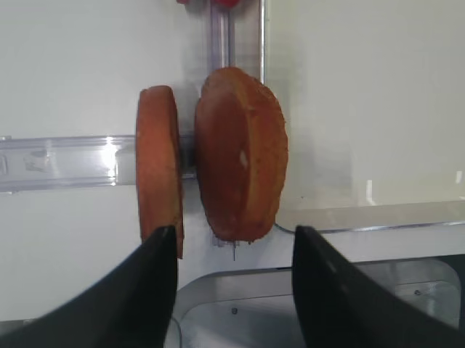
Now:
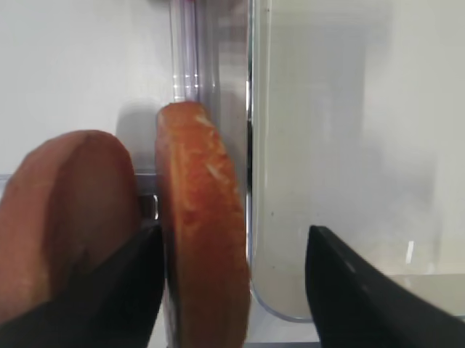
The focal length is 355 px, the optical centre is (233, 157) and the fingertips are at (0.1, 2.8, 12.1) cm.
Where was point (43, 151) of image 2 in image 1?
[152, 89]
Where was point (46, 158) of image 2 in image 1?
[155, 92]
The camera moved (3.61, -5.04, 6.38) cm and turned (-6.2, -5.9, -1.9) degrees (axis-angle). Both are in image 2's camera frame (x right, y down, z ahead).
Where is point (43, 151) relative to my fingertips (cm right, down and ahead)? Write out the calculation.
Same point in image 1: (152, 89)
Lens distortion: small
Corrected for the turn = (152, 89) rotated by (6.2, 5.9, 1.9) degrees = (191, 48)
Shift in x = 191 - 43 = 148 px
Pixels from centre = 191 - 233 = -42 px
Depth = (focal length × move right - pixels from centre × move ahead) / shift = (355 × 3.61 - (-42) × 6.38) / 148 = (1281.55 - (-267.96)) / 148 = 1549.51 / 148 = 10.5 cm
Right of the camera = (x - centre x) × depth / focal length = (43 - 233) × 10.5 / 355 = -5.6 cm
Down from the camera = (y - centre y) × depth / focal length = (151 - 157) × 10.5 / 355 = -0.2 cm
From the fingertips = (right, down, depth) - fingertips = (-5.6, -0.2, 10.5) - (0.1, 2.8, 12.1) = (-5.7, -3.0, -1.6) cm
Is that point where the fingertips would close? no
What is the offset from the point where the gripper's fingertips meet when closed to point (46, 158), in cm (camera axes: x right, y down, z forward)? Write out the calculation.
Same point in image 1: (155, 92)
Lens distortion: small
Corrected for the turn = (155, 92) rotated by (6.2, 5.9, 1.9) degrees = (194, 51)
Shift in x = 194 - 46 = 148 px
Pixels from centre = 194 - 233 = -39 px
Depth = (focal length × move right - pixels from centre × move ahead) / shift = (355 × 3.61 - (-39) × 6.38) / 148 = (1281.55 - (-248.82)) / 148 = 1530.37 / 148 = 10.3 cm
Right of the camera = (x - centre x) × depth / focal length = (46 - 233) × 10.3 / 355 = -5.4 cm
Down from the camera = (y - centre y) × depth / focal length = (158 - 157) × 10.3 / 355 = 0.0 cm
From the fingertips = (right, down, depth) - fingertips = (-5.4, 0.0, 10.3) - (0.1, 2.8, 12.1) = (-5.5, -2.8, -1.8) cm
Is that point where the fingertips would close? no
